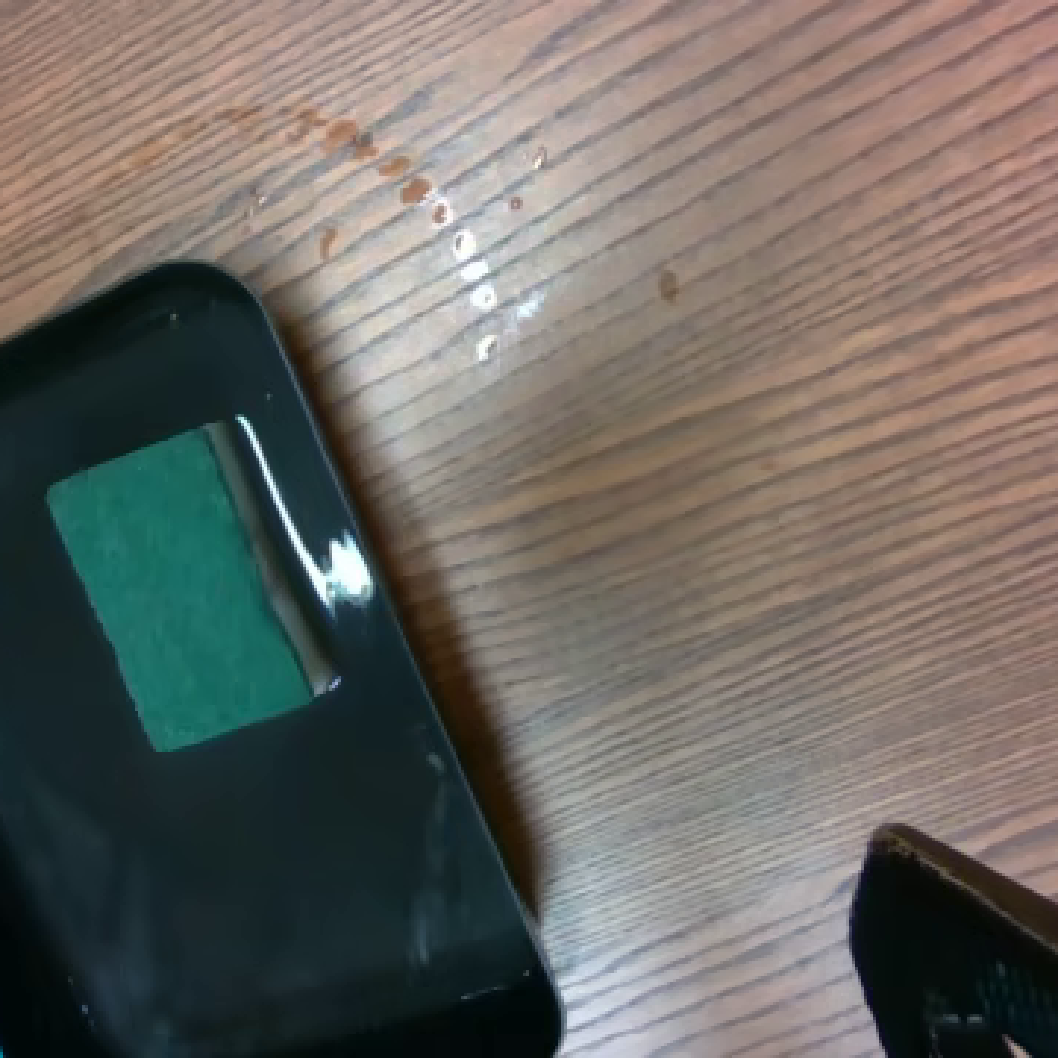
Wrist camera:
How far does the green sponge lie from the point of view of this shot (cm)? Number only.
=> 28.5
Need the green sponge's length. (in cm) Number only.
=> 8.9
